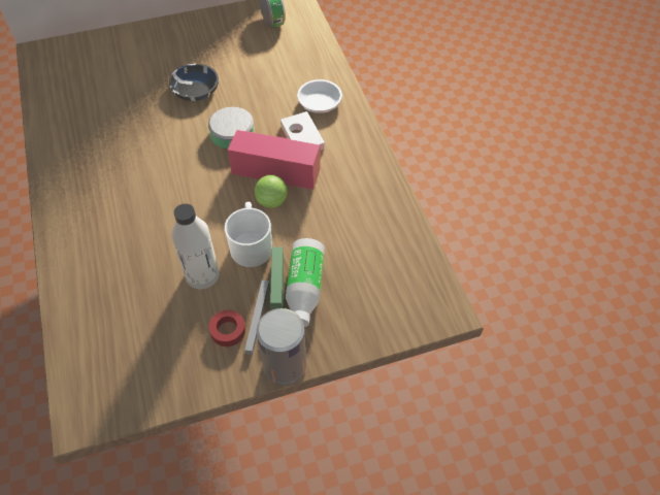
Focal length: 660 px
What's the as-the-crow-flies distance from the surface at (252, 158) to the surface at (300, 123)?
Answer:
roughly 153 millimetres
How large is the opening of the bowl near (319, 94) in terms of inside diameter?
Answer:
roughly 81 millimetres
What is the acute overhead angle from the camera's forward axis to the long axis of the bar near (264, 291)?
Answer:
roughly 8°
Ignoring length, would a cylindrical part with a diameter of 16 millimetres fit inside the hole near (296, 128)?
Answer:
yes
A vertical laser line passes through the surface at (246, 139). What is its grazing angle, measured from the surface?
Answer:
roughly 90°
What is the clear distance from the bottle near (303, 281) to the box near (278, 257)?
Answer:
roughly 5 millimetres
